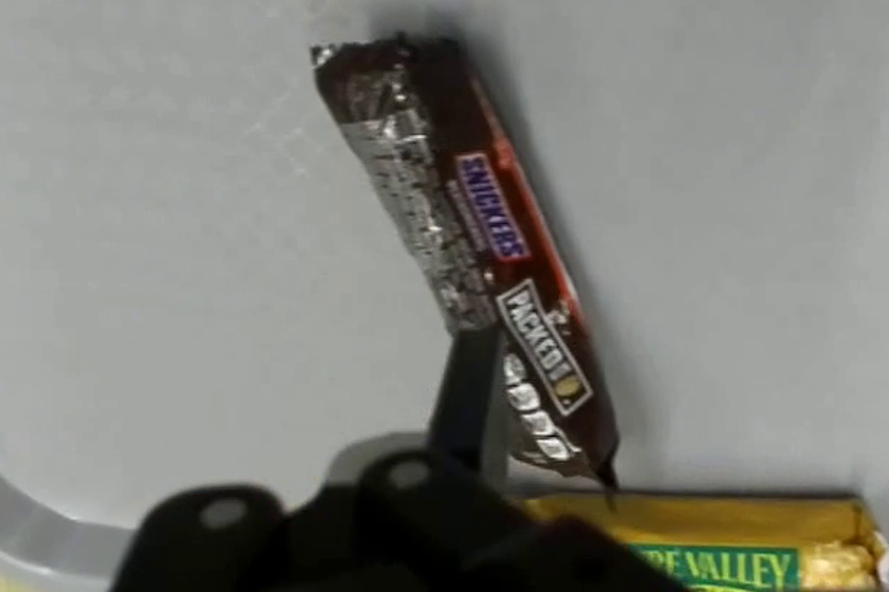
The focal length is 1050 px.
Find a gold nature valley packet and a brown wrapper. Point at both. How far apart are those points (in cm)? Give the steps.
Gold nature valley packet: at (744, 548), depth ≈ 29.1 cm
Brown wrapper: at (399, 84), depth ≈ 24.5 cm
Gap across the image ≈ 15.0 cm
Depth gap = 29.1 − 24.5 = 4.6 cm
Straight-line distance = √(gap across the image² + depth gap²) = √(15.0² + 4.6²) = 15.7 cm
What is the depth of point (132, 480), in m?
0.341
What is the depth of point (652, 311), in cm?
28.9
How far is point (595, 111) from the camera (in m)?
0.267
